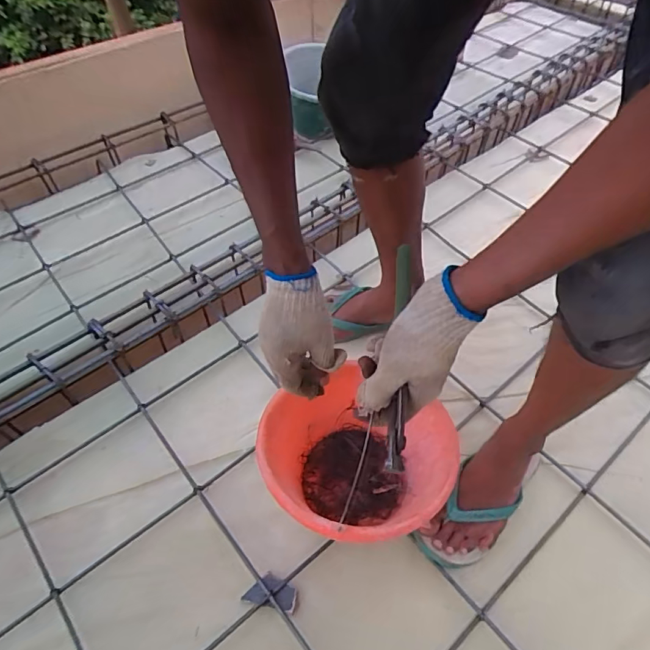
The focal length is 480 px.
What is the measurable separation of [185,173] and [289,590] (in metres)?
1.078

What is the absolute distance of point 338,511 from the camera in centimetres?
68.2

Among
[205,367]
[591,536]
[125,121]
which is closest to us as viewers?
[591,536]

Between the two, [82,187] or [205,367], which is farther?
[82,187]

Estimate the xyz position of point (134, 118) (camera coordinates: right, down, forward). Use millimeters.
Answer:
(-559, -605, 1424)

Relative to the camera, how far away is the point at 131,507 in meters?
0.692

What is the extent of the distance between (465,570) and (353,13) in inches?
28.07

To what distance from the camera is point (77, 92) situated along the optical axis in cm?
132.2

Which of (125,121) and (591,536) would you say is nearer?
(591,536)

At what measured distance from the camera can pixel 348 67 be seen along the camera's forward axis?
52.8cm

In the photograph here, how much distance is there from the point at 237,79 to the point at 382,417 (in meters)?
0.342

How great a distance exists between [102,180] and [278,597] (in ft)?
3.747

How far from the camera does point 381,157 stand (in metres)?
0.578

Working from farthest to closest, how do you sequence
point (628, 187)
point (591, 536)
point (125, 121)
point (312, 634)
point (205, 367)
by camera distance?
point (125, 121) > point (205, 367) > point (591, 536) > point (312, 634) > point (628, 187)

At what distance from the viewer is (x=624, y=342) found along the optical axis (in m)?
0.440

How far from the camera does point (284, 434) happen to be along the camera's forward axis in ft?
2.125

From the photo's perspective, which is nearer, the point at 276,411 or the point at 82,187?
the point at 276,411

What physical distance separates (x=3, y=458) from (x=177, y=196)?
778 millimetres

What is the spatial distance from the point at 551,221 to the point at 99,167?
128.8 centimetres

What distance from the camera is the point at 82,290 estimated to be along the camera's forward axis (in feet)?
3.228

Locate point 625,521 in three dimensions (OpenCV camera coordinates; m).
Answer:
(0.459, 0.301, 0.711)

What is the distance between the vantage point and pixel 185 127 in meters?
1.395

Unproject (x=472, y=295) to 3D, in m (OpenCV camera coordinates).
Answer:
(0.121, -0.024, 0.388)
